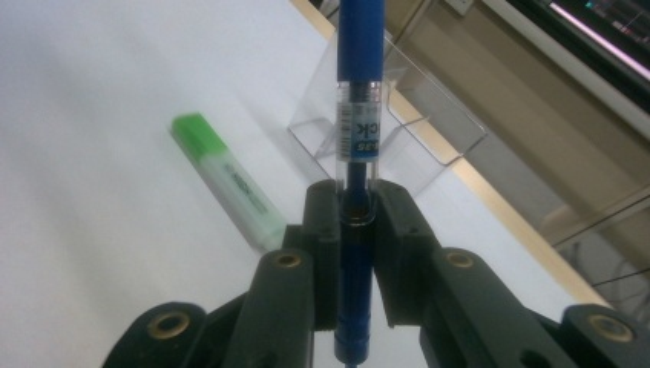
- Is the spot at (x=59, y=28) out past 58 centimeters from the camera? Return a boolean.
- false
- Is the blue pen at (x=359, y=85) out past 20 centimeters from the camera? Return a boolean.
- false
- Is the spot at (x=403, y=302) out past 10 centimeters from the camera? Return a boolean.
- false
- Is the spot at (x=170, y=114) out past 10 centimeters from the camera? Return a boolean.
- true
